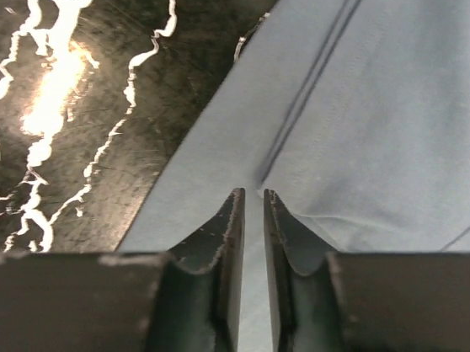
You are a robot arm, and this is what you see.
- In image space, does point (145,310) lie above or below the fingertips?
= below
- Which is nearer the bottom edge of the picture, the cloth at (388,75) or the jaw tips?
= the jaw tips
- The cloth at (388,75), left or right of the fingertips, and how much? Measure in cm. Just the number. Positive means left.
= -7.1
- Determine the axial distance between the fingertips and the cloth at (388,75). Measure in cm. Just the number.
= 6.1
